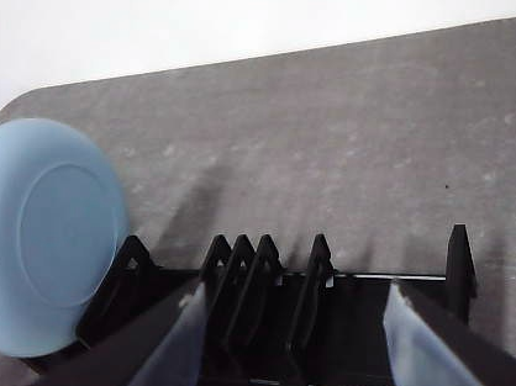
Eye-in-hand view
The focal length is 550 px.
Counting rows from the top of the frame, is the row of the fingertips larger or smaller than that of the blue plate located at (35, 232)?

larger

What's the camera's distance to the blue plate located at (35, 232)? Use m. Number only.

0.410

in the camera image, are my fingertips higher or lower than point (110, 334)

higher

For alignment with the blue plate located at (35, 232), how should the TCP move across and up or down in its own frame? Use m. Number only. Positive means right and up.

-0.192, -0.108

